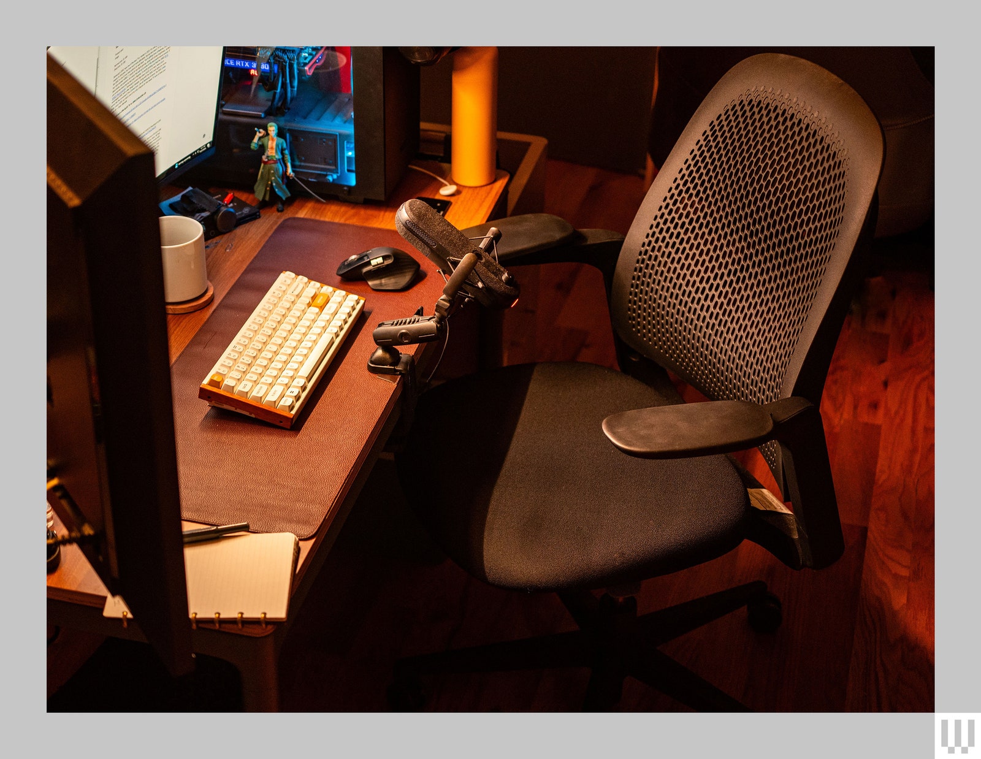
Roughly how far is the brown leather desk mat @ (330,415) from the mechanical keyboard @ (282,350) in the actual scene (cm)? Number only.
12.7
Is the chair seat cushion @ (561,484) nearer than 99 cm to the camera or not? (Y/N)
N
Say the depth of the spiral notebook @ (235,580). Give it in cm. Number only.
179.9
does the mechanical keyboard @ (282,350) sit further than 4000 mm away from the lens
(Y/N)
N
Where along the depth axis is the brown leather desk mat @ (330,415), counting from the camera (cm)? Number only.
204.4
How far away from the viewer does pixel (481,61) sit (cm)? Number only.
257.6
